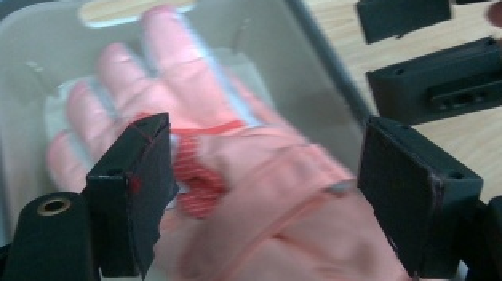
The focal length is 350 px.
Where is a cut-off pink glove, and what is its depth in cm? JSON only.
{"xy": [274, 251], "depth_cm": 12.4}
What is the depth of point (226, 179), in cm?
13.3
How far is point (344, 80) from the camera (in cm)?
21.0
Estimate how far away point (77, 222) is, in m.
0.061
